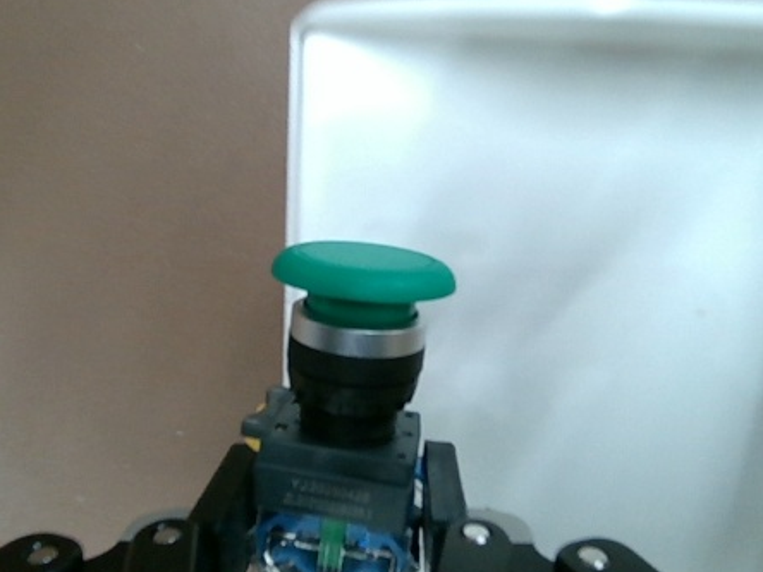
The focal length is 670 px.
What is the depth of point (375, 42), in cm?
20.8
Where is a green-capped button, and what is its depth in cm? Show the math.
Location: (358, 282)
Edges: (276, 276), (448, 293)
Size in pixels = √((448 - 276)² + (293 - 276)²) = 173 px
Actual size ≈ 3.7 cm
Distance from the camera = focal length × actual size / size in pixels = 670 × 3.7 / 173 = 14.3 cm
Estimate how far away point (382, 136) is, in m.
0.21
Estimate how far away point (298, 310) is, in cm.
14.0
